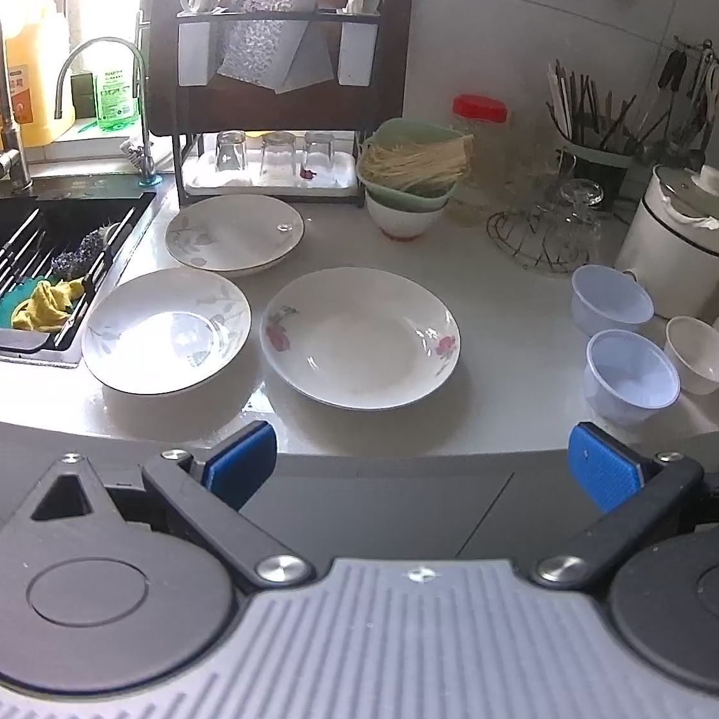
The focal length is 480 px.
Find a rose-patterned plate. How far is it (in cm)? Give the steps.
Position in the image: (360, 336)
Edges: (262, 322), (459, 355)
Span in the image = √((459 - 262)² + (355 - 322)²) = 200 px
True span ≈ 20.4 cm
Depth = focal length × true span / span in the image = 480 × 20.4 / 200 = 49.0 cm
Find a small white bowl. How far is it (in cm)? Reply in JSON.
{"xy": [701, 354], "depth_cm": 58.3}
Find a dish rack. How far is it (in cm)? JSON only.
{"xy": [270, 106], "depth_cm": 63.6}
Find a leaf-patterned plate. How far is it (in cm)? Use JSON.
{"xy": [166, 331], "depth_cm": 46.9}
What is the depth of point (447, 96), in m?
0.770
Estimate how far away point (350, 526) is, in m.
0.529
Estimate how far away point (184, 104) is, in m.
0.596
